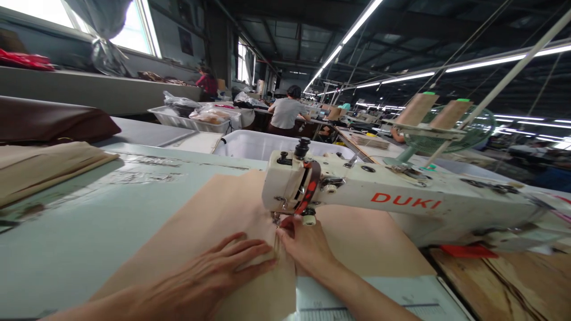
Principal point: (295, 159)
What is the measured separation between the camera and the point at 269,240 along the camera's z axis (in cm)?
26.3

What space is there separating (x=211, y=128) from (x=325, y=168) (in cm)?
144.1

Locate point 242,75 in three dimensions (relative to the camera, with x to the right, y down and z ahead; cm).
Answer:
(-252.0, -525.6, 651.7)

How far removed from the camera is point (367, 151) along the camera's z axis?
4.238 ft

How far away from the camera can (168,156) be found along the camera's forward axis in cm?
46.0

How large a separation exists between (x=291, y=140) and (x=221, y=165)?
0.789 meters

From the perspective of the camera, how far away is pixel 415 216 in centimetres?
26.8

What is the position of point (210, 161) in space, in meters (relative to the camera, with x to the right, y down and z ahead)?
(-0.298, 0.008, 0.486)

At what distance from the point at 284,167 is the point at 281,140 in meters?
1.041

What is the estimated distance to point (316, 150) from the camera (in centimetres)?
122.1

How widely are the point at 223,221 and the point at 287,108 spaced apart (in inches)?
62.81

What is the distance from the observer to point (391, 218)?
0.321 m

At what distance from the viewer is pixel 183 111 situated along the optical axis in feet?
4.251

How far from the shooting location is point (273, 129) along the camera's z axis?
1832 mm

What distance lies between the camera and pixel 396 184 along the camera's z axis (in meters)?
0.188

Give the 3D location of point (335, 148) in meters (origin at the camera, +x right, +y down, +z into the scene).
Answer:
(0.339, -0.119, 1.164)
